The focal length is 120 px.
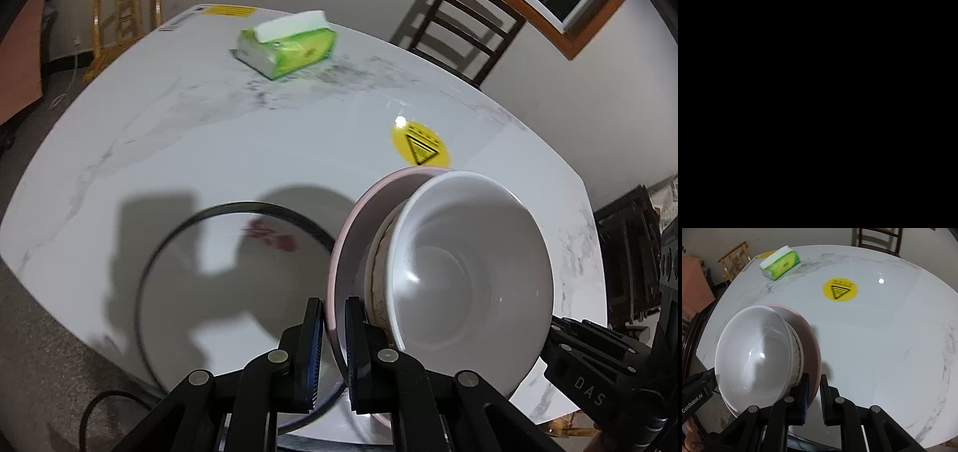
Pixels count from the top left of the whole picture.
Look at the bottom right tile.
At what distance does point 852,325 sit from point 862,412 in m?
0.216

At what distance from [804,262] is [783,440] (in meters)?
0.501

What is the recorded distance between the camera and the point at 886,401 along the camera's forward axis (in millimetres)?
188

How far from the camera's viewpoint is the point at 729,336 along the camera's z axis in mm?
118

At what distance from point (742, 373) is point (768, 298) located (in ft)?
0.932

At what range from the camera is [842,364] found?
0.232 meters

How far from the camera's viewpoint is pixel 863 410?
67 mm

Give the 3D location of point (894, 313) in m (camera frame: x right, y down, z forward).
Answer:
(0.192, -0.071, 0.255)

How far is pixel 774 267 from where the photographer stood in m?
0.330

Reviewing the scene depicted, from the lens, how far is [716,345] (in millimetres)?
315

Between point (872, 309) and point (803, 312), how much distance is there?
17.8 cm

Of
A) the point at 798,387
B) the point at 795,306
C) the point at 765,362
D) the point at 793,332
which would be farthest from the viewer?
the point at 795,306

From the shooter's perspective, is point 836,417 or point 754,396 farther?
point 754,396

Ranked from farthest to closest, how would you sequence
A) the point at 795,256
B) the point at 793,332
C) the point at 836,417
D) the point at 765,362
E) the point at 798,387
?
1. the point at 795,256
2. the point at 765,362
3. the point at 793,332
4. the point at 798,387
5. the point at 836,417

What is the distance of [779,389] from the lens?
13.2cm

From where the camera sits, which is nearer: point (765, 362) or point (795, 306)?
point (765, 362)

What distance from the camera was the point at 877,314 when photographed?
26.0 cm

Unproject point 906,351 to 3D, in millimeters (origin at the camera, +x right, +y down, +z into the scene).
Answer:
(200, 24, 217)

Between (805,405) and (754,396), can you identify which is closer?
(805,405)

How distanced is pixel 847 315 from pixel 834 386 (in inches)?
6.37

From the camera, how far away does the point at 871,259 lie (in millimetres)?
349

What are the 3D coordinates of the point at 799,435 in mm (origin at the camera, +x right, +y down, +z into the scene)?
(-40, 202, 187)

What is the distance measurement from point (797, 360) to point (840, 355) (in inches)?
5.98
